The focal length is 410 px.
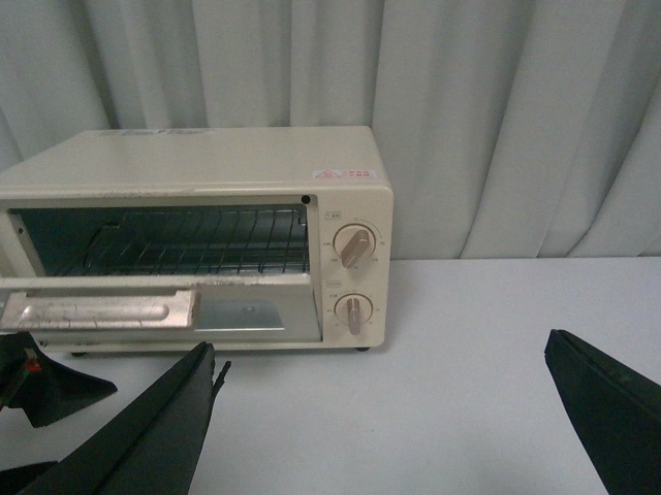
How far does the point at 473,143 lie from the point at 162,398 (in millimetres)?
524

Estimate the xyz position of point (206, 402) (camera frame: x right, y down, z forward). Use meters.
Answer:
(-0.028, 0.034, 0.093)

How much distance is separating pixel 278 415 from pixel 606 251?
55.4cm

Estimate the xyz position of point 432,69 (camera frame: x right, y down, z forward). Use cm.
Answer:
(11.6, -21.1, 47.0)

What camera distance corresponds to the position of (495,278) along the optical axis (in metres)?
0.592

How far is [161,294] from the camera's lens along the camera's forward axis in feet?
0.976

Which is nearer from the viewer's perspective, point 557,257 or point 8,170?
point 8,170

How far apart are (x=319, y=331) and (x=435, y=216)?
26.6 cm

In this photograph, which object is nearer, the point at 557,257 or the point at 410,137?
the point at 410,137

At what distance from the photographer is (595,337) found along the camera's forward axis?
1.597 feet

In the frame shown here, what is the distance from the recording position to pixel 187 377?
0.086 m

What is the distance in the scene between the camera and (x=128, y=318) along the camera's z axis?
27.9 cm

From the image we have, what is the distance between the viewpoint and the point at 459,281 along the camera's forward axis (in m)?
0.590

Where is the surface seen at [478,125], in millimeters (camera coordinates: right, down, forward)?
(185, -160, 513)

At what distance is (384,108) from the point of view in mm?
491

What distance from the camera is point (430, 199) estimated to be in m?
0.571

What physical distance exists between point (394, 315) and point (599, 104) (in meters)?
0.360

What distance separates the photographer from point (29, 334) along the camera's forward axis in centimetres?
27.6

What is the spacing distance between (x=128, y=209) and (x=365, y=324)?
0.245m

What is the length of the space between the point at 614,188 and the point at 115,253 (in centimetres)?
66.3

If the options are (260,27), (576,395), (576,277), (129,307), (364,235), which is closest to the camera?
(576,395)

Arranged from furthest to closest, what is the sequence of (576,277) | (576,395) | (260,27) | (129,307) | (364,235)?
(576,277) > (260,27) > (364,235) > (129,307) > (576,395)

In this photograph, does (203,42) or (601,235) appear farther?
(601,235)
